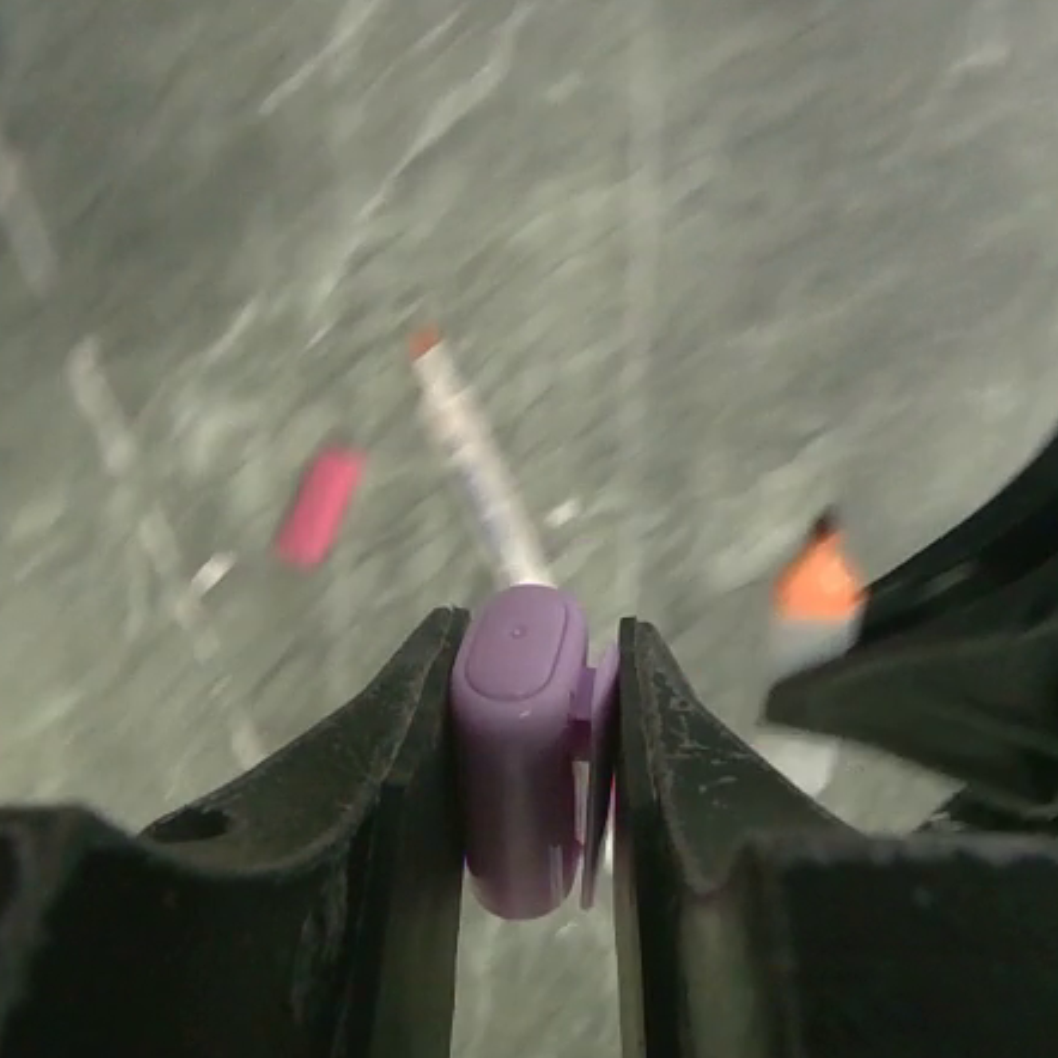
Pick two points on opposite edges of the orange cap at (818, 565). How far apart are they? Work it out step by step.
True size ~ 2.5 cm
Edge pixels: (818, 520), (818, 618)
Apparent size = 618 - 520 = 98 px
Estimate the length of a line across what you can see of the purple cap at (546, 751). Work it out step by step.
True size ~ 1.2 cm
Edge pixels: (458, 751), (597, 751)
Apparent size = 597 - 458 = 139 px
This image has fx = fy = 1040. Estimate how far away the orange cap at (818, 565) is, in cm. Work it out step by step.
Depth = focal length * true size / apparent size = 1040 * 2.5 / 98 = 26.5 cm
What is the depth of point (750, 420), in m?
0.382
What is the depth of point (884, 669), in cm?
26.3
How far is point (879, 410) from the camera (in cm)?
43.0
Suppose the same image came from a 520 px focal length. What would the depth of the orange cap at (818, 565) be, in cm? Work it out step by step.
Depth = focal length * true size / apparent size = 520 * 2.5 / 98 = 13.3 cm
